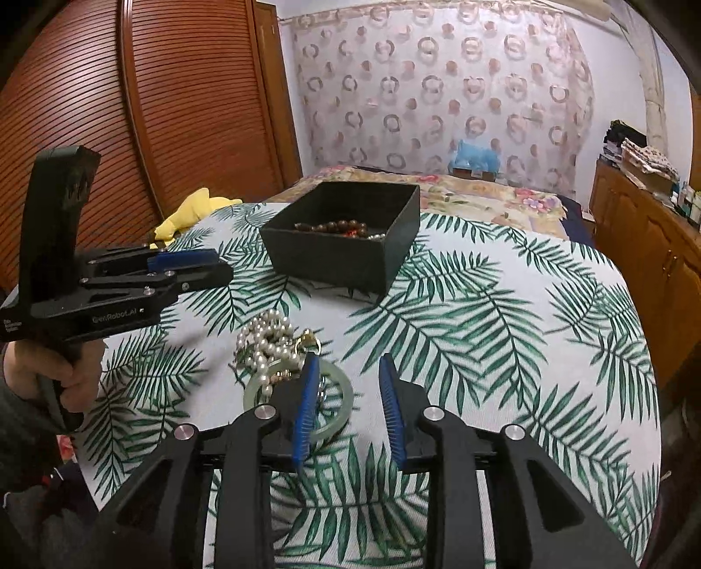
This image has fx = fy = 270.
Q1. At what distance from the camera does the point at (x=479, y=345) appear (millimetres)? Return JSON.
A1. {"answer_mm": 183}

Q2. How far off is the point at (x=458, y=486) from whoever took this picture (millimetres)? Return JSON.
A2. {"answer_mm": 48}

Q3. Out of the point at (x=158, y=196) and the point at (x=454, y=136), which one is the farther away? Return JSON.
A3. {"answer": "point at (x=454, y=136)"}

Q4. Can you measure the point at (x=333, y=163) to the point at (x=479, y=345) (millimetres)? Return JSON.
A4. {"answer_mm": 2340}

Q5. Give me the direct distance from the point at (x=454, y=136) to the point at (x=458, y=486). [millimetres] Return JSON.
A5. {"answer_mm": 2128}

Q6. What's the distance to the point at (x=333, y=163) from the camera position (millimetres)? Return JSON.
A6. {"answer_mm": 2181}

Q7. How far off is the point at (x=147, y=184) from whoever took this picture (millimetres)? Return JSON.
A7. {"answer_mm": 736}

